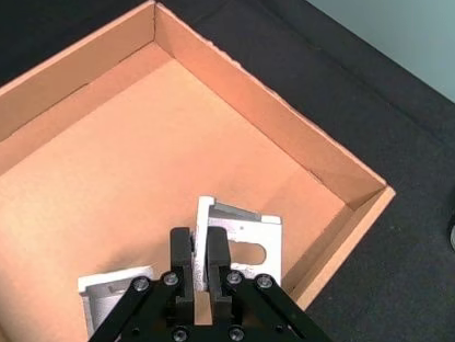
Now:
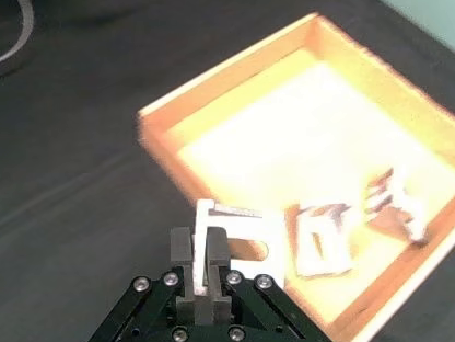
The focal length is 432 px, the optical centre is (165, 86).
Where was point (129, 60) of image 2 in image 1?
out of view
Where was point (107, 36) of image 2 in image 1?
out of view
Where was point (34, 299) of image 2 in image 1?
out of view
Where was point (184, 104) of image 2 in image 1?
out of view
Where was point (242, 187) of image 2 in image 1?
[38, 249]
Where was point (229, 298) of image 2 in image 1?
on the gripper
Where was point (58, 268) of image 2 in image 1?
out of view
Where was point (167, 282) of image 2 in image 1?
on the gripper
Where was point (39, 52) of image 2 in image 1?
out of view
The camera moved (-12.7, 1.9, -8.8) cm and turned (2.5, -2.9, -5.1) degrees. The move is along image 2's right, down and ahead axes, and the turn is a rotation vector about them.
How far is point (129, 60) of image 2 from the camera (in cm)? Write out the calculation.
Match in image 1: out of view, so can't triangulate
Depth ~ 40.5 cm
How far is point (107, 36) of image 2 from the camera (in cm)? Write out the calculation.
Match in image 1: out of view, so can't triangulate
Depth ~ 42.2 cm
